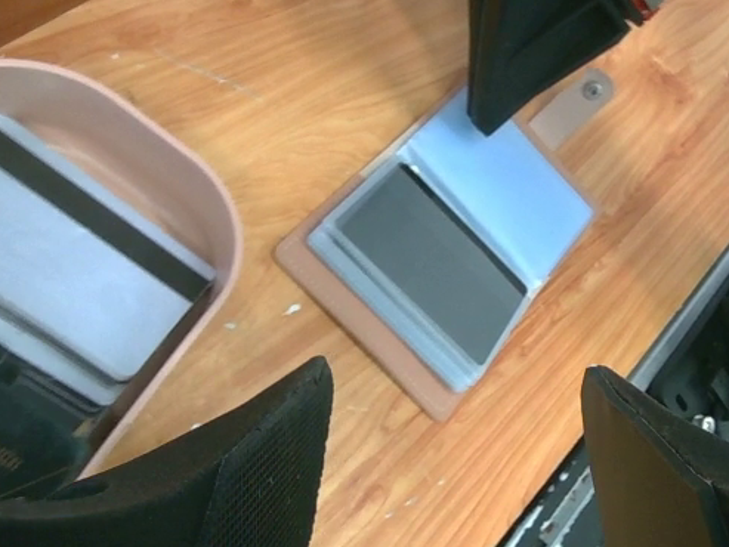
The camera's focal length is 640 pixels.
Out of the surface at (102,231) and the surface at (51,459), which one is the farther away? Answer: The surface at (102,231).
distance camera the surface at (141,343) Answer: Approx. 21.3 cm.
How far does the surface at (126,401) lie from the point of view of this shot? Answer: Approx. 21.5 cm.
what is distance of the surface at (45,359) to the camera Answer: Approx. 20.4 cm.
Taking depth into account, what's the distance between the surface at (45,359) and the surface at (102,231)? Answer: Approx. 4.6 cm.
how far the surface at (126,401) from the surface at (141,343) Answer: Approx. 1.9 cm.
